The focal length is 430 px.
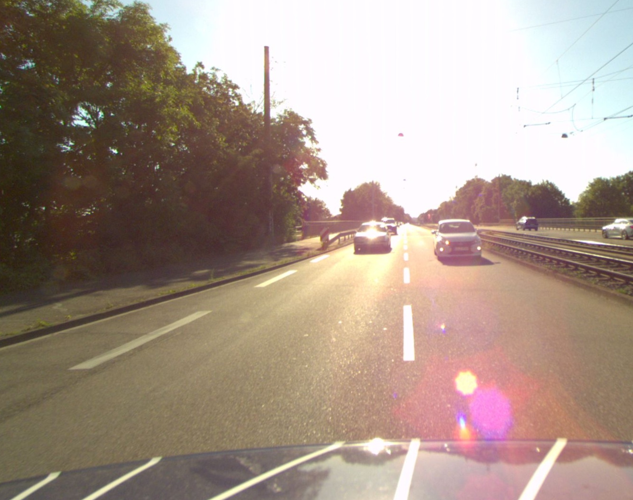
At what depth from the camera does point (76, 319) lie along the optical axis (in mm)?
8721

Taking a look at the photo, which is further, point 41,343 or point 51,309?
point 51,309

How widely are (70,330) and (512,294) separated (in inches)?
310

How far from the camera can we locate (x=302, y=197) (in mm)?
35506

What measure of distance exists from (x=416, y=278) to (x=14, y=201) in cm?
1578

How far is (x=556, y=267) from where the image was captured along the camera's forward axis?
11610mm

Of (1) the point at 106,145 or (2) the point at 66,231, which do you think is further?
(2) the point at 66,231

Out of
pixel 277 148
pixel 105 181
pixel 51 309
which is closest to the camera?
pixel 51 309

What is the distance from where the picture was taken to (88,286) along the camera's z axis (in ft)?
41.6

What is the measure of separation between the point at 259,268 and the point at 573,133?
99.9 ft

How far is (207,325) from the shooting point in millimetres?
7907

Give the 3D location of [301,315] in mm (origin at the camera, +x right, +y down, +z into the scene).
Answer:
(-156, 1158, 8139)

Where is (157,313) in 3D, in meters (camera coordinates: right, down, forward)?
(-2.83, 1.18, 9.28)

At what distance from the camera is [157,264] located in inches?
644

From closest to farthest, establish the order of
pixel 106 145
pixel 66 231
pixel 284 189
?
1. pixel 106 145
2. pixel 66 231
3. pixel 284 189

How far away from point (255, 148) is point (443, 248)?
14755 mm

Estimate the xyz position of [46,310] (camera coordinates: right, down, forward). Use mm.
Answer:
(-4893, 1093, 9779)

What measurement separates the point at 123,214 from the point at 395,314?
12.3 meters

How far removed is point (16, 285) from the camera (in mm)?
11495

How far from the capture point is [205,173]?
63.6 ft

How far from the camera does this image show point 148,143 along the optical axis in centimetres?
1760

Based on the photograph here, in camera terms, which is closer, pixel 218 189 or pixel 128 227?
pixel 128 227

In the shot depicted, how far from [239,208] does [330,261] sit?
6547 millimetres
